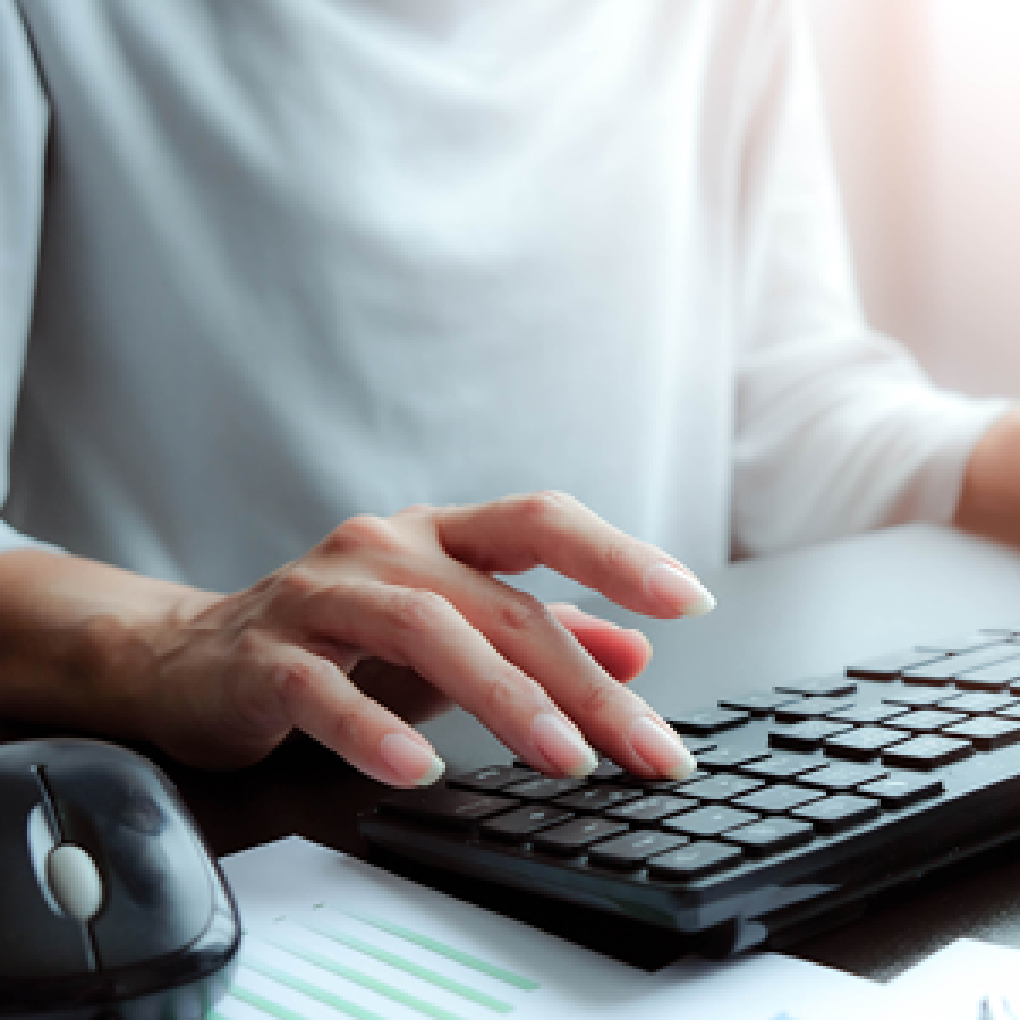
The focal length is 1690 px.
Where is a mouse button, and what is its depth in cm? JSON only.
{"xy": [137, 858], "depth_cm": 33.7}
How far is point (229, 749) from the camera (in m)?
0.476
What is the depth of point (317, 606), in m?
0.464
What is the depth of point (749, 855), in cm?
34.5
